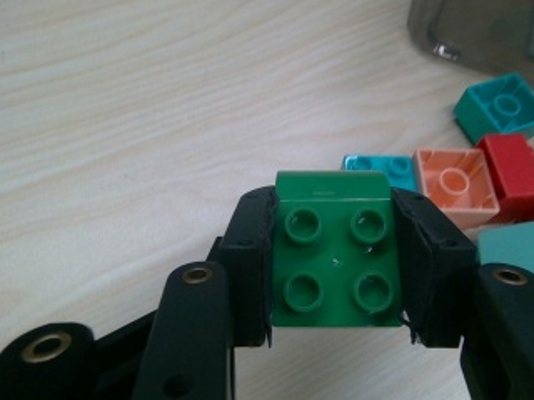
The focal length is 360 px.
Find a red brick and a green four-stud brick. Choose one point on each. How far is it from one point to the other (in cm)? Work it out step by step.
Red brick: pixel (518, 162), depth: about 15.6 cm
Green four-stud brick: pixel (332, 250), depth: about 9.5 cm
Difference across the image: about 9.1 cm
Depth difference = 15.6 - 9.5 = 6.1 cm
Total distance = sqrt(difference across the image^2 + depth difference^2) = sqrt(9.1^2 + 6.1^2) = 11.0 cm
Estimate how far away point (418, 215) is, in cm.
8.8
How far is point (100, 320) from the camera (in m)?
0.150
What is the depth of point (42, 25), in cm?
22.3
